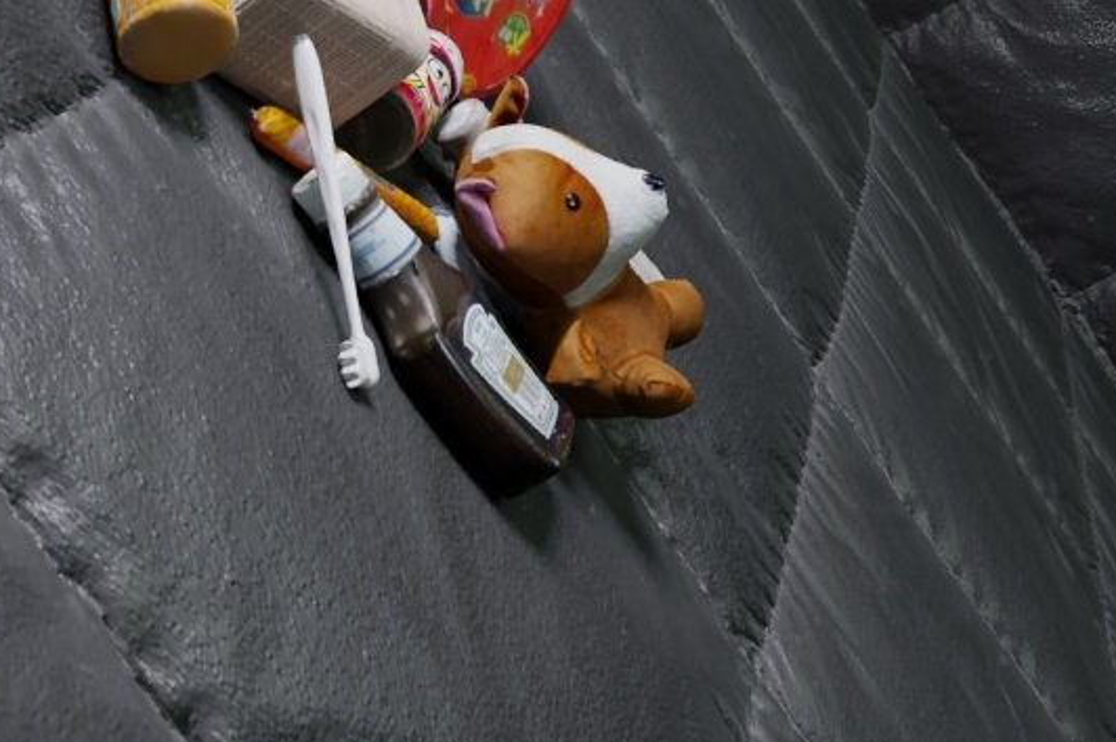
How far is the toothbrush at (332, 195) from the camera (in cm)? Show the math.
Opposite edges: (307, 35), (363, 391)
Real size across the line of sight ≈ 17.7 cm
Size in pixels = √((363 - 307)² + (391 - 35)²) = 360 px
Focal length ≈ 1920 px
Distance from the camera = focal length × real size / size in pixels = 1920 × 17.7 / 360 = 94.4 cm
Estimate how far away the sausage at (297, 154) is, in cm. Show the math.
Opposite edges: (252, 115), (440, 235)
Real size across the line of sight ≈ 11.9 cm
Size in pixels = √((440 - 252)² + (235 - 115)²) = 223 px
Distance from the camera = focal length × real size / size in pixels = 1920 × 11.9 / 223 = 102.5 cm
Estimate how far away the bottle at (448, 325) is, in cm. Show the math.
Opposite edges: (308, 176), (541, 482)
Real size across the line of sight ≈ 19.9 cm
Size in pixels = √((541 - 308)² + (482 - 176)²) = 385 px
Distance from the camera = focal length × real size / size in pixels = 1920 × 19.9 / 385 = 99.2 cm
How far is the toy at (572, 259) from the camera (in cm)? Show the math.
Opposite edges: (518, 118), (616, 418)
Real size across the line of sight ≈ 17.7 cm
Size in pixels = √((616 - 518)² + (418 - 118)²) = 316 px
Distance from the camera = focal length × real size / size in pixels = 1920 × 17.7 / 316 = 107.5 cm
